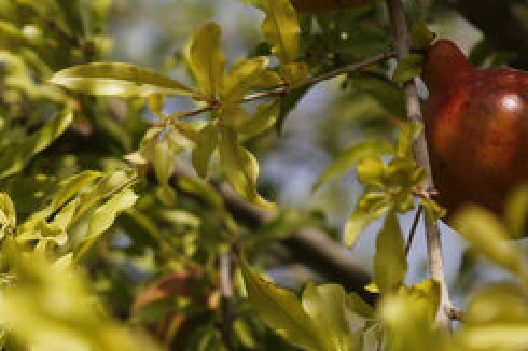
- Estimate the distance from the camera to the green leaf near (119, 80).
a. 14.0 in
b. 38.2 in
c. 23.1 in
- c.
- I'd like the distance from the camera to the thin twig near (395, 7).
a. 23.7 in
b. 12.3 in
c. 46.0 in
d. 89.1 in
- a.
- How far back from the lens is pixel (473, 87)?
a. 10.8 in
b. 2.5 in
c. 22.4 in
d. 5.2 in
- c.
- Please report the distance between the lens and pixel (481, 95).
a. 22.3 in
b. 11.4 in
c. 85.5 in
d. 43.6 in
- a.
